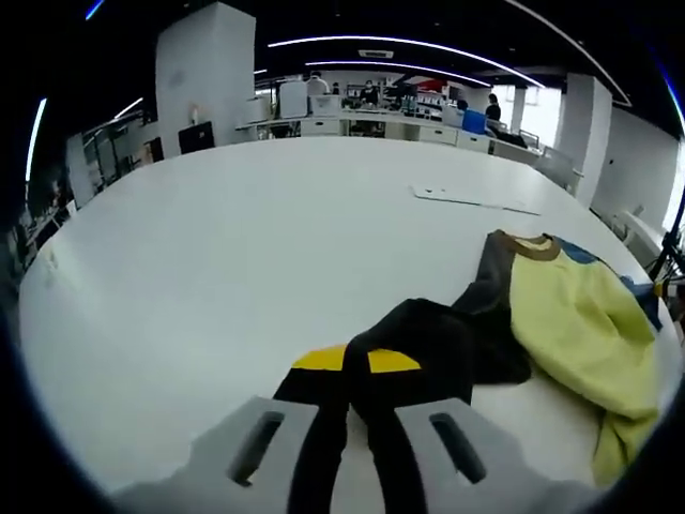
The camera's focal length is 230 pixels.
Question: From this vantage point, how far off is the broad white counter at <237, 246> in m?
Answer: 0.26

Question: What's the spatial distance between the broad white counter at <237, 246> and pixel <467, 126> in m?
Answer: 2.56

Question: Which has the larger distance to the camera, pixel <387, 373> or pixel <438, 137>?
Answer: pixel <438, 137>

